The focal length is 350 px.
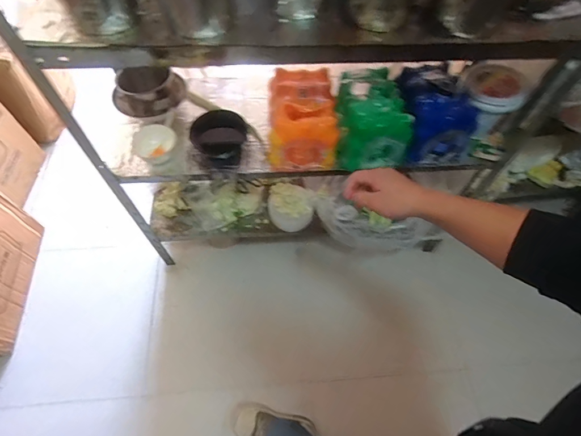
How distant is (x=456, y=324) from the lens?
4.288ft

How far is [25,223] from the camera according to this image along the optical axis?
1.425 meters

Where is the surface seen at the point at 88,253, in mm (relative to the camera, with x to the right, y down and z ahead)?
(-873, 153, 1516)

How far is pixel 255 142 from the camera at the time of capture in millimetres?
1037

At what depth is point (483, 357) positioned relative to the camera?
1.221 m

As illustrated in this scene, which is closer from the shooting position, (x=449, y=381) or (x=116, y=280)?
(x=449, y=381)

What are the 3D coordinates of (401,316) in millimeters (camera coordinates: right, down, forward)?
(445, 393, 1403)

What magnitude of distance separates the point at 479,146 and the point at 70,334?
63.98 inches

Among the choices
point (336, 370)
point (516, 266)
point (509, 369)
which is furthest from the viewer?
point (336, 370)

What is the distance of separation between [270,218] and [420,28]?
2.571ft

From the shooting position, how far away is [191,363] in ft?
4.156

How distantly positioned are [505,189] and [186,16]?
1300mm

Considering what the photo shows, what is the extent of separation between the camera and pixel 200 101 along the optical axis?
3.523 ft

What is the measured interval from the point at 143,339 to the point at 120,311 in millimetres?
155

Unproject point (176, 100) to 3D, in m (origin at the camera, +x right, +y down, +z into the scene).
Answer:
(-0.343, -0.355, 1.059)

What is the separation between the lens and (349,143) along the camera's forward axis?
3.083 ft

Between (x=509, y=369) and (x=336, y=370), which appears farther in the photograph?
(x=336, y=370)

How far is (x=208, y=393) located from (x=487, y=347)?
0.993 meters

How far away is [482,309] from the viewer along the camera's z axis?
1286 millimetres

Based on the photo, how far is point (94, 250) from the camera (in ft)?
5.007

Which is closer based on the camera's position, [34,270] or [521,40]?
[521,40]

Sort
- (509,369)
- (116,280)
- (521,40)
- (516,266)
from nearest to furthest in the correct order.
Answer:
(516,266) → (521,40) → (509,369) → (116,280)

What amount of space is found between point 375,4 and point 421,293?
3.577 ft
